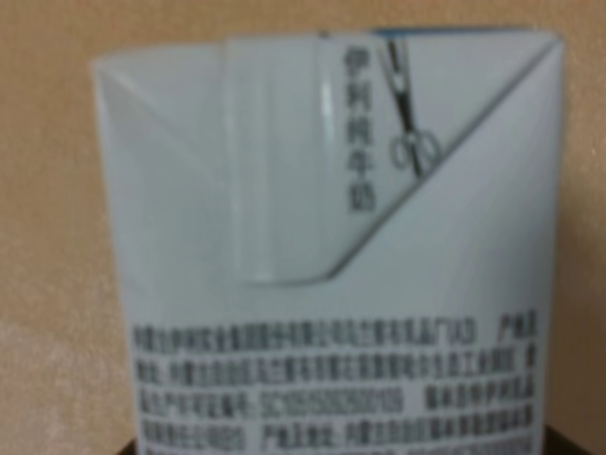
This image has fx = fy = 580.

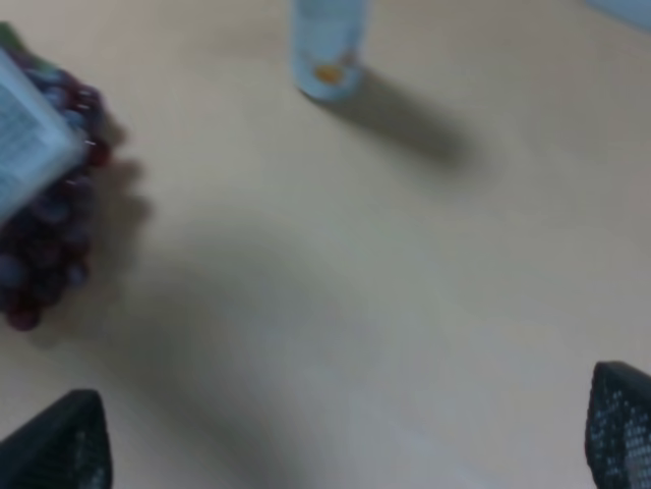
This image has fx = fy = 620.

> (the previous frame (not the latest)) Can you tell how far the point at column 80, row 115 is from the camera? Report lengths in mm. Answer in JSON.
{"value_mm": 146}
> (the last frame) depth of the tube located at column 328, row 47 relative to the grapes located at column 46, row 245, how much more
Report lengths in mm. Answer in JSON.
{"value_mm": 58}
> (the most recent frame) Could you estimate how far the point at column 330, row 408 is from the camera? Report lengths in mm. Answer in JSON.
{"value_mm": 363}
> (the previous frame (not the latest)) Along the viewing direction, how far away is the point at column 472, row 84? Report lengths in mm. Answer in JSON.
{"value_mm": 66}
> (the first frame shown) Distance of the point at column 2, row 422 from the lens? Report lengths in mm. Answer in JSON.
{"value_mm": 159}
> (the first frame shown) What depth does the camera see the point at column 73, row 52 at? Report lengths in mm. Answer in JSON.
{"value_mm": 143}
